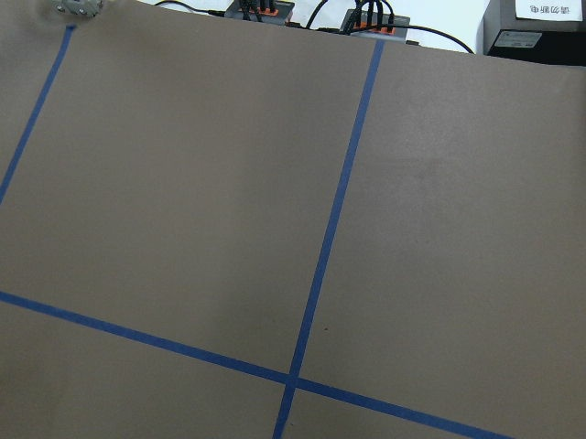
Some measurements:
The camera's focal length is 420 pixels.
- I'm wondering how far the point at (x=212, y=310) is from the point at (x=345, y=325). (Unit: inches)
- roughly 5.5 in
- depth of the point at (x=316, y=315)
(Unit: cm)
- roughly 43.4 cm
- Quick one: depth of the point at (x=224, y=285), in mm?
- roughly 451 mm
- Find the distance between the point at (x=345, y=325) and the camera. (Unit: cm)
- roughly 42.8 cm
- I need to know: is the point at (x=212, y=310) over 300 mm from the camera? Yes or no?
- yes
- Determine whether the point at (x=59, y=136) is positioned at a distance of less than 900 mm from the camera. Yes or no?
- yes
